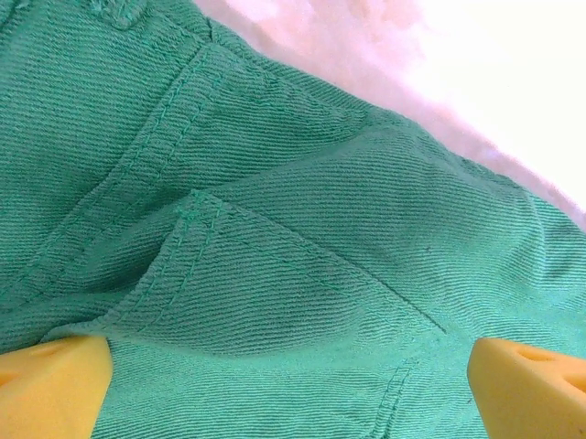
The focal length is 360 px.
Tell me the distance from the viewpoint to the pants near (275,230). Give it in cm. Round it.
Depth: 10 cm.
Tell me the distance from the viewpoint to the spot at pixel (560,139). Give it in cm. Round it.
Depth: 18 cm.
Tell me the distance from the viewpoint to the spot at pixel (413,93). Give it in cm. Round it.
Depth: 16 cm.
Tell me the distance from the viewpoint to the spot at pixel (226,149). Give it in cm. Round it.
Depth: 12 cm.
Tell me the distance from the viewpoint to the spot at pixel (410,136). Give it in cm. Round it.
Depth: 13 cm.
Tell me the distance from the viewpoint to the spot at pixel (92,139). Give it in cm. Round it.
Depth: 11 cm.
